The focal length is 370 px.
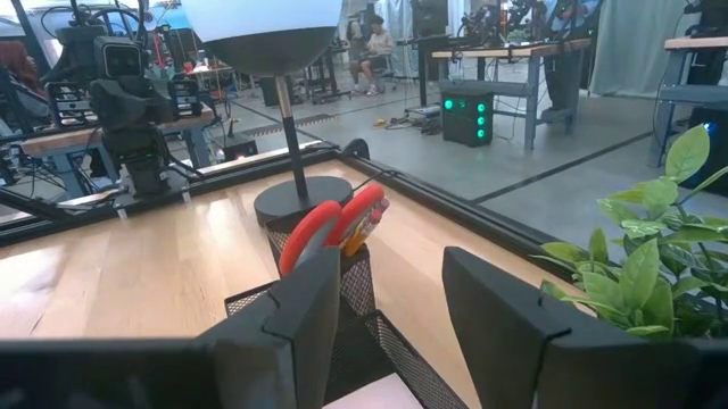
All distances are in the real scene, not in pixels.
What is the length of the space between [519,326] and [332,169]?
0.672 m

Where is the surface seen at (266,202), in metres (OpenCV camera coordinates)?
(-0.142, 0.001, 0.557)

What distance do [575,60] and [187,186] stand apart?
3.226m

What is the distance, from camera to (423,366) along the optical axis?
246 mm

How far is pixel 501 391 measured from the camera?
8.1cm

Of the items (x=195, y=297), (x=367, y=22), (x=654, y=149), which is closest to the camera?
(x=195, y=297)

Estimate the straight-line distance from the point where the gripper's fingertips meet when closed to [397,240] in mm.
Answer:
355

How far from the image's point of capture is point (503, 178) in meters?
2.504

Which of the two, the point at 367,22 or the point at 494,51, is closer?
the point at 494,51

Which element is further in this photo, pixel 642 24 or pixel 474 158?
pixel 642 24

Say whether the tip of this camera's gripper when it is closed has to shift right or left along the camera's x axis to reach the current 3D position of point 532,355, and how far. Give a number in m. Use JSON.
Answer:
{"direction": "right", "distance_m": 0.020}

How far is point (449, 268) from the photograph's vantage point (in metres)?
0.103

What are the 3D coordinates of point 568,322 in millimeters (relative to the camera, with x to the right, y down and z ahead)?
(35, 20, 62)

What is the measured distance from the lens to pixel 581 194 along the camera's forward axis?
2159mm

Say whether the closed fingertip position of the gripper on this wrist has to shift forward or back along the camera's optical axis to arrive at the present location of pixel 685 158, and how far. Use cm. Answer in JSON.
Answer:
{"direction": "forward", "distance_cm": 7.5}

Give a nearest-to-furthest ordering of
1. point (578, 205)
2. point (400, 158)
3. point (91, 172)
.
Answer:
point (91, 172) → point (578, 205) → point (400, 158)

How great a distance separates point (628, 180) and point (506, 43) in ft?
4.608

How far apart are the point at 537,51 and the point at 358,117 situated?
6.158 feet

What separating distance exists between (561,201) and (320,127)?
2.464 metres

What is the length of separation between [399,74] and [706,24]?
118.28 inches

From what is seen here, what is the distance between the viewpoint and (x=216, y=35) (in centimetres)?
42.1

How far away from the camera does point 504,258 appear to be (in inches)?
15.44

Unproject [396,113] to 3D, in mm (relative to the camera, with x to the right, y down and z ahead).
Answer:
(375, -959, 4012)

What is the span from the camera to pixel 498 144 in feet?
10.397

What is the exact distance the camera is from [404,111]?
3947 millimetres

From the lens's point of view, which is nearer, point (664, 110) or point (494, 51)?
point (664, 110)

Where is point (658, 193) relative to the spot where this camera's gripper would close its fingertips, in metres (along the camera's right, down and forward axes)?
(0.140, -0.023, 0.078)
